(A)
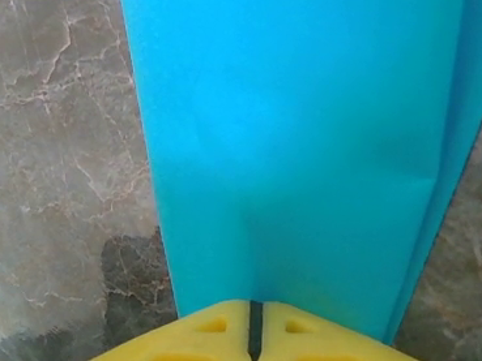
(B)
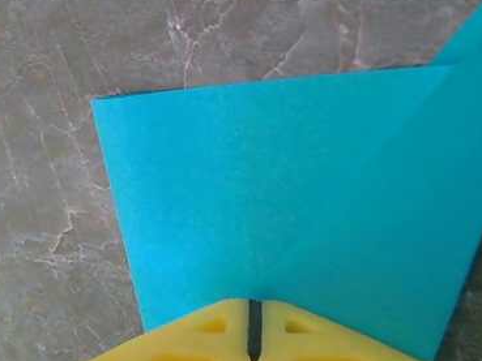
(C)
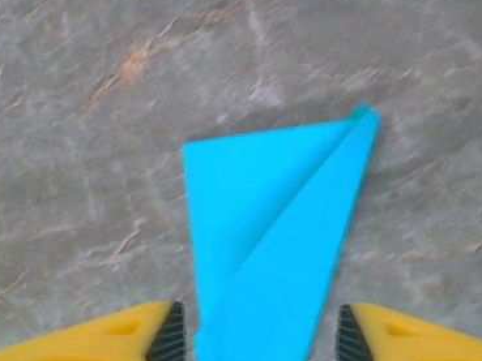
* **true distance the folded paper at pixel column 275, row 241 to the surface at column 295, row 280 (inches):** 0.7
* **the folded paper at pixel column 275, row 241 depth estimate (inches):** 8.2
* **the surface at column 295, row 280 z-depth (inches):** 8.1
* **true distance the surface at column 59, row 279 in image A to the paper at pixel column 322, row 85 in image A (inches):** 4.2
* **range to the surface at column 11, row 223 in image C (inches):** 10.6
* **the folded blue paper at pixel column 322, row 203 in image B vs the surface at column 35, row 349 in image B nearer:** folded blue paper at pixel column 322, row 203 in image B
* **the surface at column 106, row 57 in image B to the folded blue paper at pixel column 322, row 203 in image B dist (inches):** 2.1
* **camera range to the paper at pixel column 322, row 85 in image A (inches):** 2.9
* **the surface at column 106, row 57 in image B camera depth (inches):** 4.0
